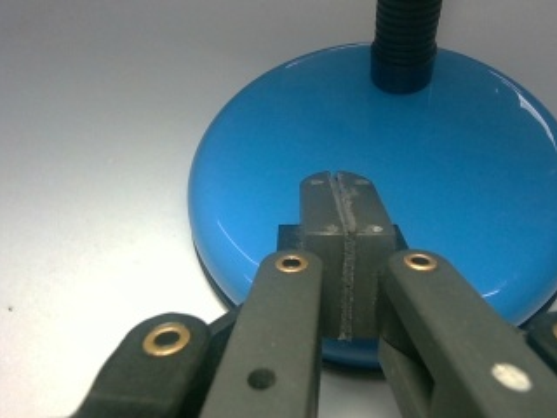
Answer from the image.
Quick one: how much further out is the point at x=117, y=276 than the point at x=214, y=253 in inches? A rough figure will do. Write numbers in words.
one inch

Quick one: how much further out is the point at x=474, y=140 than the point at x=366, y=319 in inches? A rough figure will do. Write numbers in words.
two inches

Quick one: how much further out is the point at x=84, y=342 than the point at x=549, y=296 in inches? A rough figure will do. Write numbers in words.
one inch

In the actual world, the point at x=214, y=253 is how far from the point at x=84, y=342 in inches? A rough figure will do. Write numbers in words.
two inches

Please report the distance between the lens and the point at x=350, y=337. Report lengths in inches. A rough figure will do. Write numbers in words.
three inches

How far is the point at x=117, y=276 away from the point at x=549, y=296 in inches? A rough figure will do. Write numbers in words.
six inches

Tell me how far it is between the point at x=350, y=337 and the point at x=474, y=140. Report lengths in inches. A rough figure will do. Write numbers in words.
three inches

